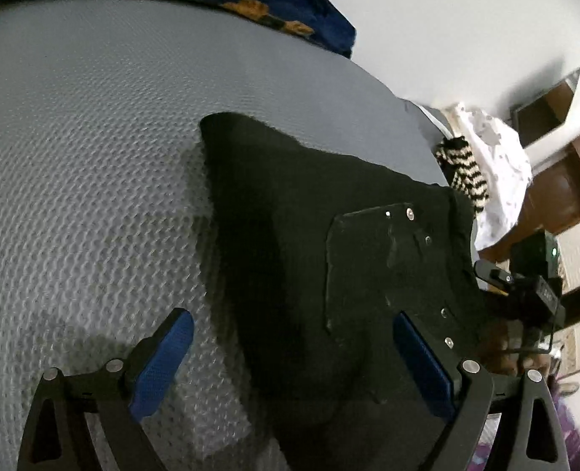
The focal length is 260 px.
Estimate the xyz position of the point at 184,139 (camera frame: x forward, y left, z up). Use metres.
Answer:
(0.153, 0.070, 0.063)

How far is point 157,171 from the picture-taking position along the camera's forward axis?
13.3 centimetres

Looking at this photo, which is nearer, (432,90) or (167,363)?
(167,363)

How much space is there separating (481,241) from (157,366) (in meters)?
1.186

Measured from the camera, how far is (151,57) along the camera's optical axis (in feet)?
0.536

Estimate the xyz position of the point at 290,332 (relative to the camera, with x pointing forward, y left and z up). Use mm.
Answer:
(109, 0, -43)

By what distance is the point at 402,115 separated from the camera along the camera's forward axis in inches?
20.66

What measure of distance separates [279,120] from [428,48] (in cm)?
66.9

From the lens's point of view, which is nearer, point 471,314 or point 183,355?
point 183,355

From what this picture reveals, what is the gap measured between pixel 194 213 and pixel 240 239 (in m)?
0.037

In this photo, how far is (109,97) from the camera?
0.128 m

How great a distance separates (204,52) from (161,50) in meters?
0.048

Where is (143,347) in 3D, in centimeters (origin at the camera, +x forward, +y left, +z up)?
(7.3, 5.0, -3.8)

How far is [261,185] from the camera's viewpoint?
0.401 feet

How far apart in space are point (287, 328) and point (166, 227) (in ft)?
0.260

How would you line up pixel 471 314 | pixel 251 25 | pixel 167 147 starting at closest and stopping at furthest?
pixel 167 147 → pixel 471 314 → pixel 251 25

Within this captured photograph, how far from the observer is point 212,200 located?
14.0 cm

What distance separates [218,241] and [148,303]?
51mm

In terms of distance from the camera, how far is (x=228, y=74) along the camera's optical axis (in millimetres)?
210

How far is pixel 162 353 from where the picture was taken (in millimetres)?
75

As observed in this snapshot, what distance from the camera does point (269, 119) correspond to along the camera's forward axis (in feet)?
0.697

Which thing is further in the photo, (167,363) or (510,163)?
(510,163)

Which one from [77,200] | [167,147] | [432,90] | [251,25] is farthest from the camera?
[432,90]
